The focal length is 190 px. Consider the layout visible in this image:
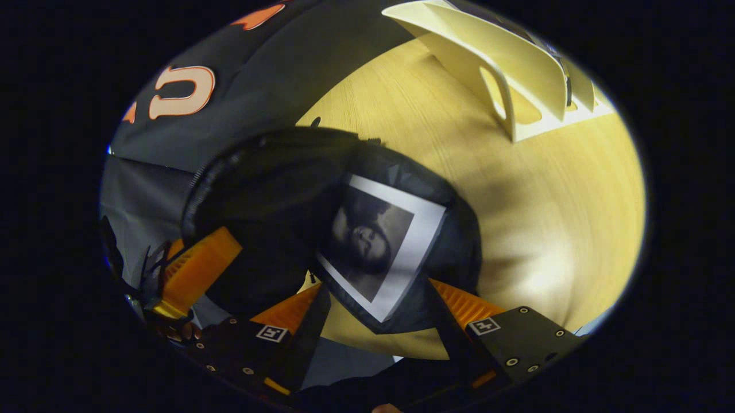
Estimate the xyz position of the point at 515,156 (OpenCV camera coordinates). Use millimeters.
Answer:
(176, -75, 161)

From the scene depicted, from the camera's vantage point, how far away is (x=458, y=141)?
0.21 meters

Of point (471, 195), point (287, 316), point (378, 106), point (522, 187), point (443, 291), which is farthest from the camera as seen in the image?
point (378, 106)

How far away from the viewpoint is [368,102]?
1.138 ft

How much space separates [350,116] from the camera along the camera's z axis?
381mm

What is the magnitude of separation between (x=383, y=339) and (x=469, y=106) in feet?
1.56

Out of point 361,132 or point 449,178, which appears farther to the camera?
point 361,132

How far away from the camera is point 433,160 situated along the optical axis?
0.786ft

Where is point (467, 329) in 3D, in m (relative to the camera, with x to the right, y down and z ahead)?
(0.050, 0.068, 0.065)

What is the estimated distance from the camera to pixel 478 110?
0.19m

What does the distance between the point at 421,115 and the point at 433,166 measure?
108 mm

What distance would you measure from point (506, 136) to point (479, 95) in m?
0.09

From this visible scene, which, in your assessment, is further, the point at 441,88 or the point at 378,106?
the point at 378,106

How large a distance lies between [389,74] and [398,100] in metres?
0.12

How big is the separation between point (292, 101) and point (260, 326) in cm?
67.1

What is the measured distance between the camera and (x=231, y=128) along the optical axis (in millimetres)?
474

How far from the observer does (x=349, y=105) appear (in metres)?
0.39

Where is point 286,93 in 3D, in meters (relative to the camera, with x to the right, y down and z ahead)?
(-0.262, -0.428, 0.430)

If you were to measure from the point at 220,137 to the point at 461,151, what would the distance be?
0.79 meters

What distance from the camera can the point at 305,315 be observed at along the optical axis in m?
0.09

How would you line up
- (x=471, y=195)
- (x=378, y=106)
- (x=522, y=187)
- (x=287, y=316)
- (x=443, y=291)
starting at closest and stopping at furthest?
(x=287, y=316), (x=443, y=291), (x=522, y=187), (x=471, y=195), (x=378, y=106)

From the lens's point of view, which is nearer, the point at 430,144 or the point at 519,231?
the point at 519,231

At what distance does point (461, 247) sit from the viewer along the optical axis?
0.623 feet
